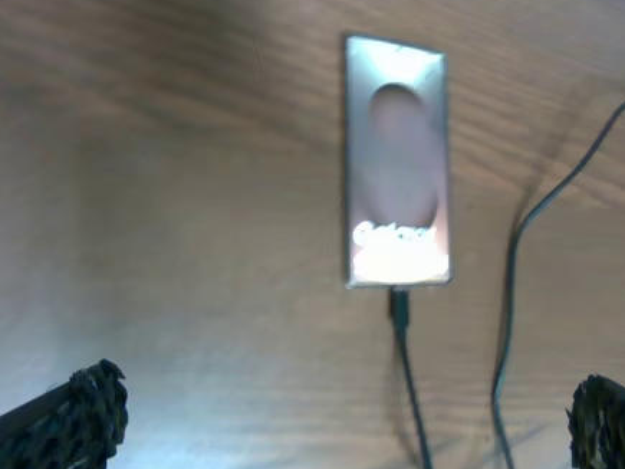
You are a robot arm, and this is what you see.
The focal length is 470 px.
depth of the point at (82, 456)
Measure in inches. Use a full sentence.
The z-distance from the camera to the point at (82, 456) is 3.5 inches.
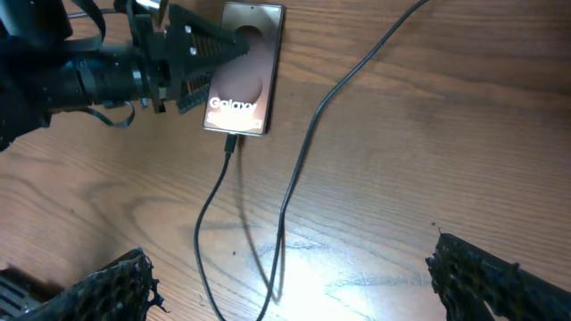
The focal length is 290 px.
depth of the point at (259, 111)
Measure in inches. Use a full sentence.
The z-distance from the camera to the point at (259, 111) is 13.7 inches.
